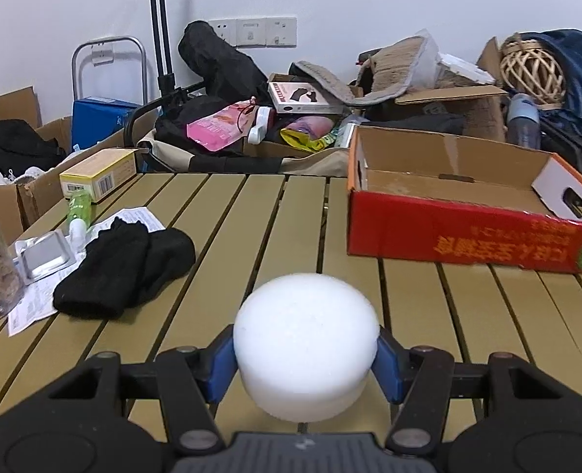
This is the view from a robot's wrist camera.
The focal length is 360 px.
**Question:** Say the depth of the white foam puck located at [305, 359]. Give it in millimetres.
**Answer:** 118 millimetres.

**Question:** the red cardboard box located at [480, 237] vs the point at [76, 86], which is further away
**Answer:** The point at [76, 86].

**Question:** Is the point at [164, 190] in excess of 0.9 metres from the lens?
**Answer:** No.

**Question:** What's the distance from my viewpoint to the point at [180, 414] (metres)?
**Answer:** 0.068 metres.

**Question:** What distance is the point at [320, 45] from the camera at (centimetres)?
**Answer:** 93.6 centimetres.

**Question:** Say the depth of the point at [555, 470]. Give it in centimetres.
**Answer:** 3.9 centimetres.

